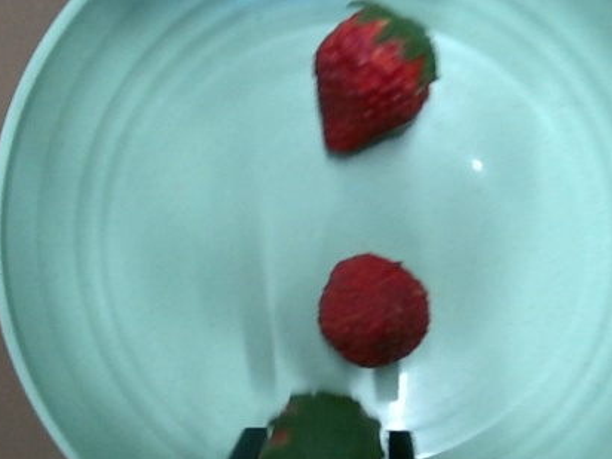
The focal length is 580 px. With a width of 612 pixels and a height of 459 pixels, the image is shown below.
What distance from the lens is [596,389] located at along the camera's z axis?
0.163m

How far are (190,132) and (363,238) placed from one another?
5.9cm

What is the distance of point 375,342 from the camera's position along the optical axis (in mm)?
156

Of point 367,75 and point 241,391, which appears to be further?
point 241,391

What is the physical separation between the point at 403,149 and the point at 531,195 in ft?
0.131

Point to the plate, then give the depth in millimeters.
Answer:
(60, 173), 170 millimeters

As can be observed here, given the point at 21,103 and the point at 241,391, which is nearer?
the point at 21,103

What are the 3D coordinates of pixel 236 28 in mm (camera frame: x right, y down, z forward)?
(-19, -55, 166)

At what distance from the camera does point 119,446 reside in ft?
0.576

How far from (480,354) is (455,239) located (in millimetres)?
37

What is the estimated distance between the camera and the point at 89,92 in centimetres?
16.6

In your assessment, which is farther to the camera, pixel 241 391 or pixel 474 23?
pixel 241 391

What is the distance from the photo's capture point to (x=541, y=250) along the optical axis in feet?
0.545

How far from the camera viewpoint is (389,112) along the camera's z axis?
0.151m

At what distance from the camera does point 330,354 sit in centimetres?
17.7

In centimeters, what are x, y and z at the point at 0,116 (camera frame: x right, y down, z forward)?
(-9.2, -3.4, 18.5)

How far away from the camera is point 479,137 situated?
0.165 metres

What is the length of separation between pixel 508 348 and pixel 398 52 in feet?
0.306
